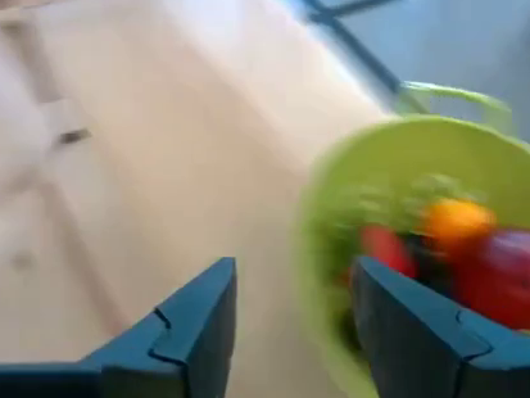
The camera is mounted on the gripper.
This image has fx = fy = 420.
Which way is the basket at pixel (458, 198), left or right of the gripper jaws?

right

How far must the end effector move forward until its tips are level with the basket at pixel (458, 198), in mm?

112

